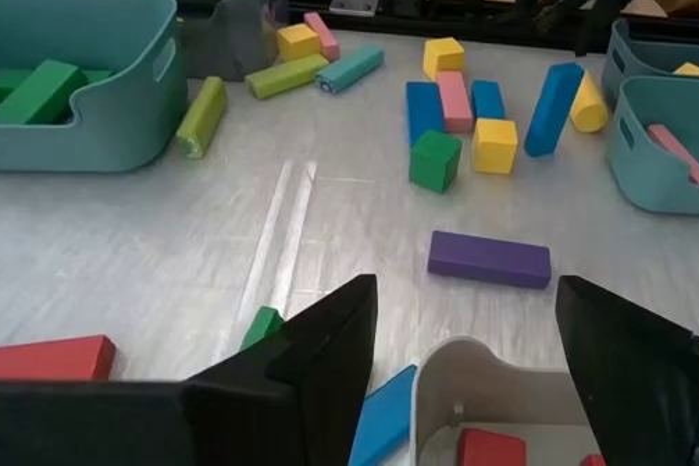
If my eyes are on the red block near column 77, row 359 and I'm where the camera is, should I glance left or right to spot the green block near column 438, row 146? right
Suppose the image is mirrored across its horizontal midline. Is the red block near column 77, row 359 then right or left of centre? left
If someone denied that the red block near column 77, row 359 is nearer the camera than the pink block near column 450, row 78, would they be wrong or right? wrong
